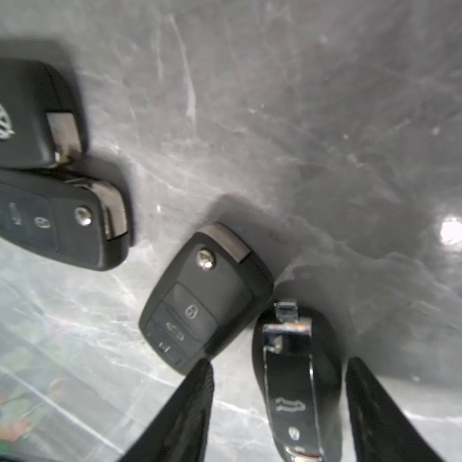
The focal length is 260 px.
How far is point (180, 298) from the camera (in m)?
0.090
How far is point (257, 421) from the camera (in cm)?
12.5
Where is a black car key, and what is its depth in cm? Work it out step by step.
Location: (212, 291)
Edges: (168, 265), (237, 334)
Size in the image = √((237 − 168)² + (334 − 265)²) = 98 px
Physical size ≈ 3.2 cm
Distance from the camera = focal length × physical size / size in the image = 260 × 3.2 / 98 = 8.5 cm
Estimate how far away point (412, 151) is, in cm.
6.9
